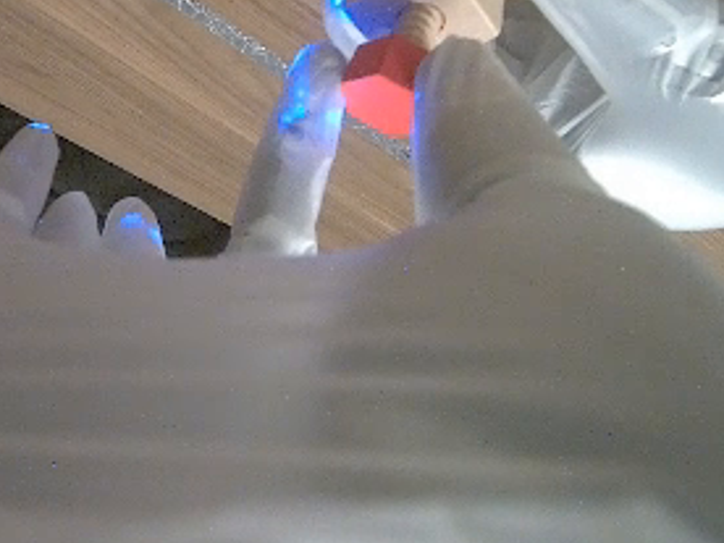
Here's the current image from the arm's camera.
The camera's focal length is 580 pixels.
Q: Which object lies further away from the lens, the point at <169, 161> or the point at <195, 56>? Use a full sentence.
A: Checking the point at <169, 161> against the point at <195, 56>, the farther from the camera turns out to be the point at <169, 161>.
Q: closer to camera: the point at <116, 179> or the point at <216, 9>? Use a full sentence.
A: Of the point at <116, 179> and the point at <216, 9>, the shallower in depth is the point at <216, 9>.
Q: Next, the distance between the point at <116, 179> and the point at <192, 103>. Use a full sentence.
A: The segment joining the point at <116, 179> and the point at <192, 103> has a length of 17.2 cm.
